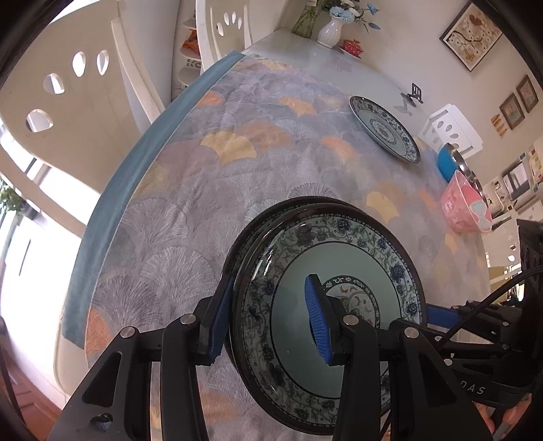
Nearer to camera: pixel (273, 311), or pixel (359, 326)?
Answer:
pixel (359, 326)
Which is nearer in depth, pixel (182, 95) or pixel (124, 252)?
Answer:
pixel (124, 252)
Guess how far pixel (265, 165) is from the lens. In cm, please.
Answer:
19.3
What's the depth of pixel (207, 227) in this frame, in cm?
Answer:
15.2
